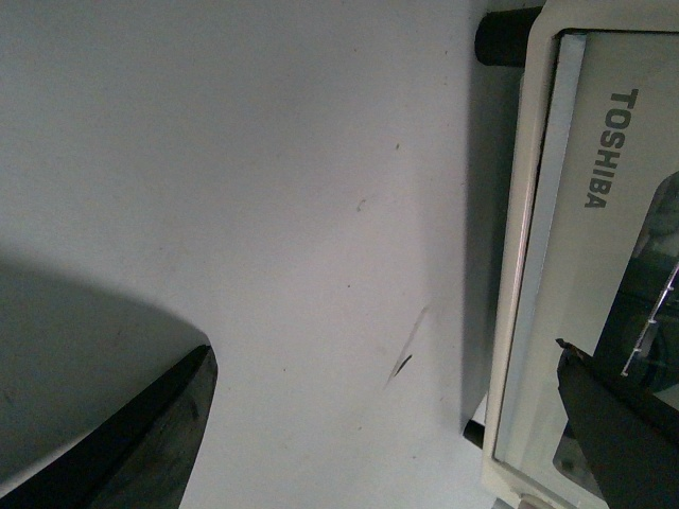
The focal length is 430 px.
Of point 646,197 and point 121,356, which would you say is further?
point 646,197

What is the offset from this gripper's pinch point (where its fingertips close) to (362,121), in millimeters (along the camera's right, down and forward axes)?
(-3, -58, 10)

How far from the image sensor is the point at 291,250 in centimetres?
10.7

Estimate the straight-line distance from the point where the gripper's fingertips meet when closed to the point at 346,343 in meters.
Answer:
0.043

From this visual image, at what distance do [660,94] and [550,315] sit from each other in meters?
0.095

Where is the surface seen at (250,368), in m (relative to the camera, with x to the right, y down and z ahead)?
(-0.023, 0.028, 0.110)

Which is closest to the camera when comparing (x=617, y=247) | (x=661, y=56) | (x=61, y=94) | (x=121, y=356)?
(x=61, y=94)

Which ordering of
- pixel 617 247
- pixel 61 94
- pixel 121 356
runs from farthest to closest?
pixel 617 247, pixel 121 356, pixel 61 94

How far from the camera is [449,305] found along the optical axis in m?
0.212

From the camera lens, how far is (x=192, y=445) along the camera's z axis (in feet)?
0.288

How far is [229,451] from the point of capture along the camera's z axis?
0.376 feet

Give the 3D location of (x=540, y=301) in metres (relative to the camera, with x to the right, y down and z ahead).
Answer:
(0.084, 0.017, 0.176)

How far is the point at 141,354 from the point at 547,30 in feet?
0.429

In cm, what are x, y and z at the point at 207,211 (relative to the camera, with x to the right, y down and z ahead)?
(-2.6, -1.0, 8.5)

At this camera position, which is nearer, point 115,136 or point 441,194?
point 115,136

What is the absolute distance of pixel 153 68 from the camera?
0.224 feet

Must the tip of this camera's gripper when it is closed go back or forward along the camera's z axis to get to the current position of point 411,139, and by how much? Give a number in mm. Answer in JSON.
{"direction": "forward", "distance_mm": 31}

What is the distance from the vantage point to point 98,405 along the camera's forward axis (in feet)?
0.265

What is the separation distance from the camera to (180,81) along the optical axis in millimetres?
72

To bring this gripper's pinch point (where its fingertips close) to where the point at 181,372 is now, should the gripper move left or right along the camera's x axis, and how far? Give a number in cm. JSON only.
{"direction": "left", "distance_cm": 4.1}

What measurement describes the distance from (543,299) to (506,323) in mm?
22

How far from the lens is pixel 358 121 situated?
0.111 meters

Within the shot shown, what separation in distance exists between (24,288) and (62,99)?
2.9 centimetres

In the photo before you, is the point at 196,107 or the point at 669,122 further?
the point at 669,122

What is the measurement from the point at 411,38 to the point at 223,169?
70 millimetres

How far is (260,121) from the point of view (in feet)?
0.287

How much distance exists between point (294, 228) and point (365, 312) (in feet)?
0.175
